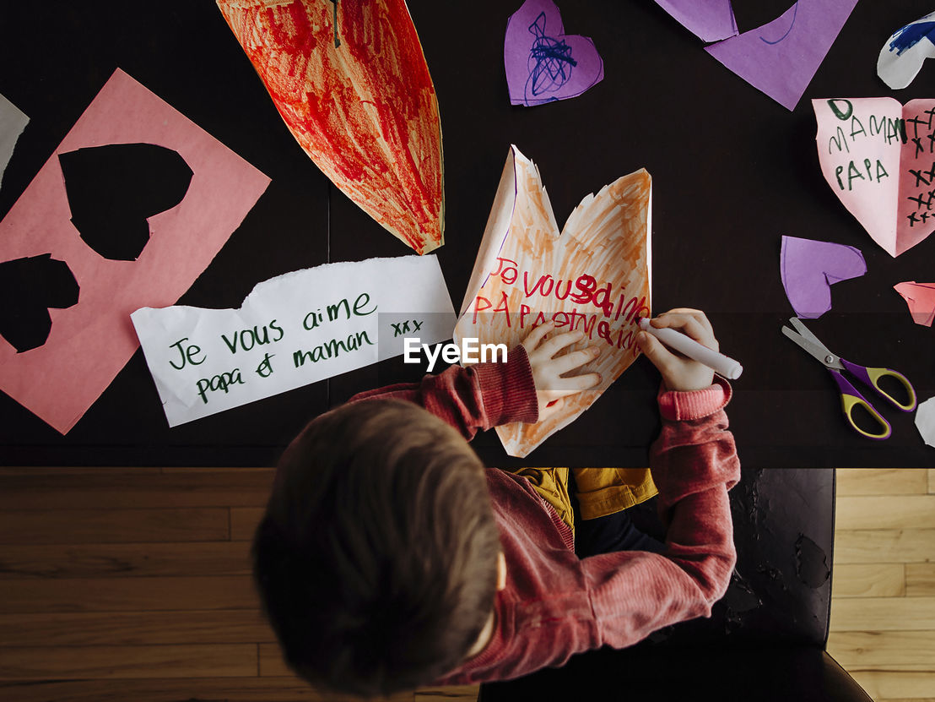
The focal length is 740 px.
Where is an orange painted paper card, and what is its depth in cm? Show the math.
Position in the image: (562, 280)
Opposite edges: (525, 455), (581, 200)
Size in the image = sqrt((581 - 525)^2 + (455 - 200)^2) = 261 px
Real size ≈ 19.5 cm
Distance = focal length * real size / size in the image = 740 * 19.5 / 261 = 55.3 cm
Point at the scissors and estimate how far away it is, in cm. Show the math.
Position in the image: (857, 372)
Opposite edges: (781, 327), (910, 411)
Size in the image = sqrt((910 - 781)^2 + (411 - 327)^2) = 154 px
Real size ≈ 11.6 cm
Distance = focal length * real size / size in the image = 740 * 11.6 / 154 = 55.7 cm
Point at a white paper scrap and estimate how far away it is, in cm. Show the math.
Position in the image: (294, 332)
Opposite edges: (151, 371), (446, 290)
Size in the image = sqrt((446 - 151)^2 + (371 - 290)^2) = 306 px
Real size ≈ 22.8 cm
Distance = focal length * real size / size in the image = 740 * 22.8 / 306 = 55.1 cm
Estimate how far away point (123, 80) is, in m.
0.54
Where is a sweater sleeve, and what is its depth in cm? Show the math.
Position in the image: (686, 520)
Opposite edges: (636, 641), (725, 382)
Size in the image = sqrt((725 - 636)^2 + (641 - 382)^2) = 274 px
Real size ≈ 19.9 cm
Distance = focal length * real size / size in the image = 740 * 19.9 / 274 = 53.7 cm
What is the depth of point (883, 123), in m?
0.54
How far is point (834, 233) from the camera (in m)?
0.55
